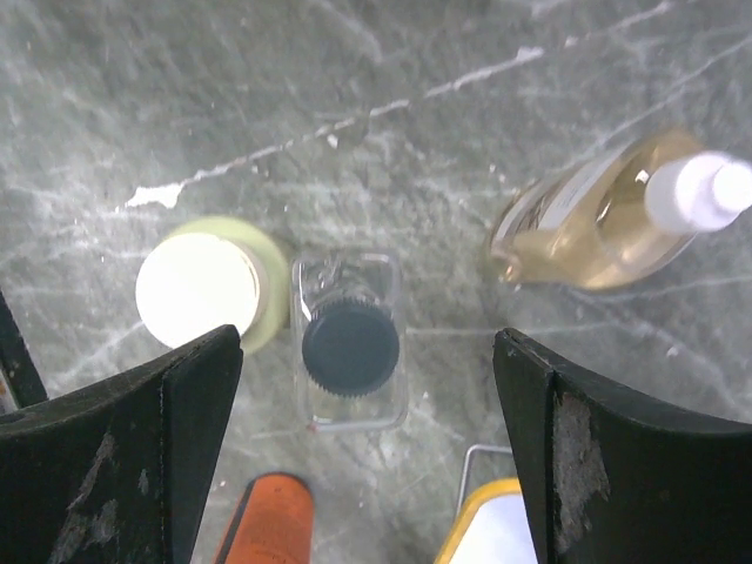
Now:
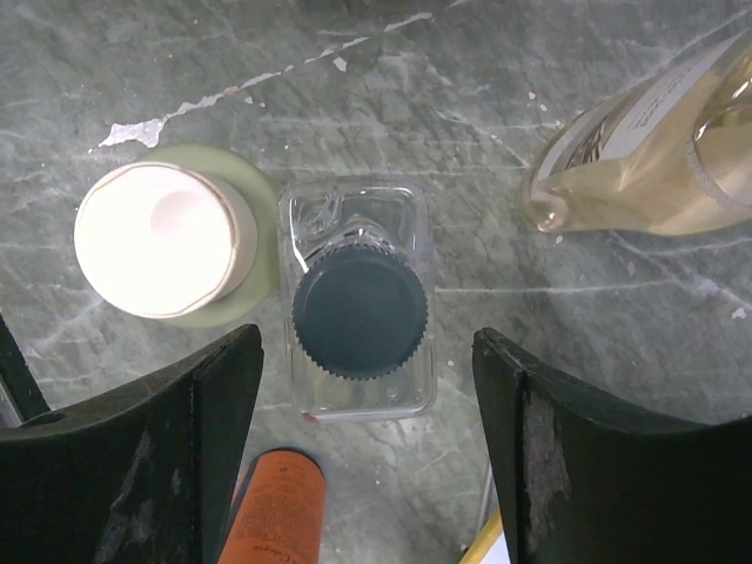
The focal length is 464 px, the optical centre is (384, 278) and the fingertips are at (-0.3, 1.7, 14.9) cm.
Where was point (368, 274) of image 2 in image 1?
[357, 320]
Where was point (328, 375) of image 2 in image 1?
[327, 394]
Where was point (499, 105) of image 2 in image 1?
[465, 175]
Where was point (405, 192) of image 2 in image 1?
[384, 258]
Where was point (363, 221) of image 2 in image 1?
[353, 280]
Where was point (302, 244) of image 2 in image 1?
[308, 298]
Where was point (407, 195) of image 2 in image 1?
[385, 261]
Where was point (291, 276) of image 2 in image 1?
[299, 321]
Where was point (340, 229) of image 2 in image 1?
[336, 286]
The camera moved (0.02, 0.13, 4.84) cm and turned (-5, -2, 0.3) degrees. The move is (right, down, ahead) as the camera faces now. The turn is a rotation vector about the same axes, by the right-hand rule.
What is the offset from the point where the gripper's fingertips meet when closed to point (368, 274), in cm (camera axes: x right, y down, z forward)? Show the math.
Same point in image 1: (357, 320)
Lens distortion: small
With the camera's turn undone = (357, 320) rotated by (5, 2, -0.3) degrees = (373, 279)
Disparity in x = 373 - 368 = 5 px, too small to triangulate
Depth by eye ≈ 11.7 cm
Right of the camera = (x - centre x) × depth / focal length = (368 - 384) × 11.7 / 464 = -0.4 cm
Down from the camera = (y - centre y) × depth / focal length = (274 - 278) × 11.7 / 464 = -0.1 cm
From the fingertips = (right, down, depth) - fingertips = (-0.4, -0.1, 11.7) - (-0.3, 1.7, 14.9) = (-0.1, -1.8, -3.2) cm
Would the fingertips close on that exact spot? no
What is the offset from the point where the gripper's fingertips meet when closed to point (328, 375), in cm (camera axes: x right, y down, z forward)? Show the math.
Same point in image 1: (327, 394)
Lens distortion: small
With the camera's turn undone = (327, 394) rotated by (5, 2, -0.3) degrees = (345, 352)
Disparity in y = 352 - 375 = -23 px
Pixels from centre = 352 - 278 = 74 px
Depth = (focal length × move down - pixels from centre × move ahead) / disparity = (464 × 0.13 - 74 × 4.84) / (-23) = (60.32 - 358.16) / (-23) = -297.84 / (-23) = 12.9 cm
Right of the camera = (x - centre x) × depth / focal length = (328 - 384) × 12.9 / 464 = -1.6 cm
Down from the camera = (y - centre y) × depth / focal length = (375 - 278) × 12.9 / 464 = 2.7 cm
From the fingertips = (right, down, depth) - fingertips = (-1.6, 2.7, 12.9) - (-0.3, 1.7, 14.9) = (-1.3, 1.0, -2.0) cm
Would the fingertips close on that exact spot? yes
